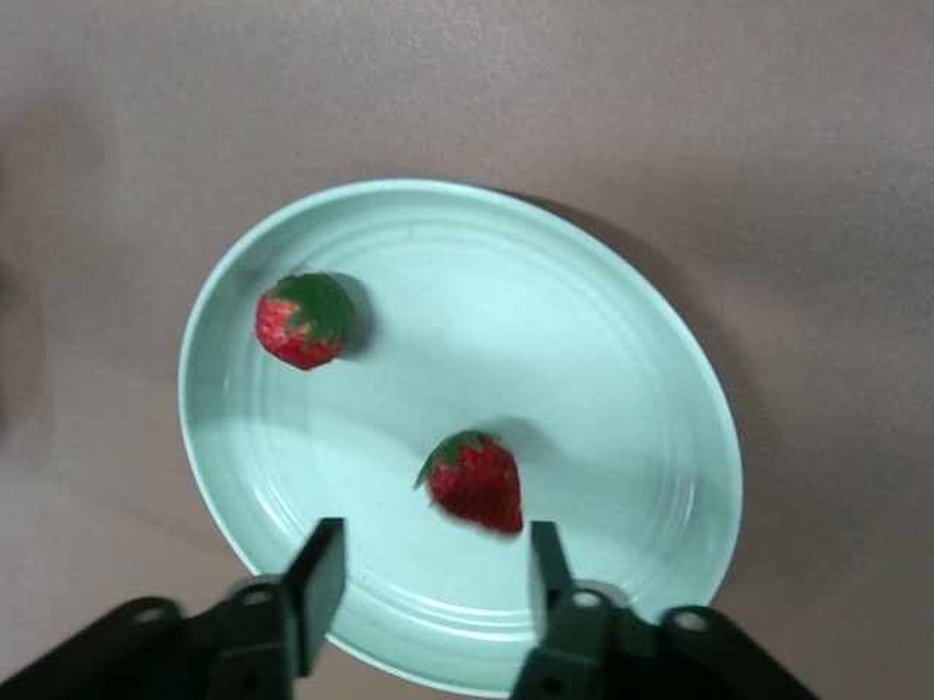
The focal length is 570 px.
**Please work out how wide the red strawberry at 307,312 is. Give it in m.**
0.029 metres

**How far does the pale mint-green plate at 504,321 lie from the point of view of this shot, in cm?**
18.9 centimetres

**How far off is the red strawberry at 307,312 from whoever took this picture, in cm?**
18.0 centimetres

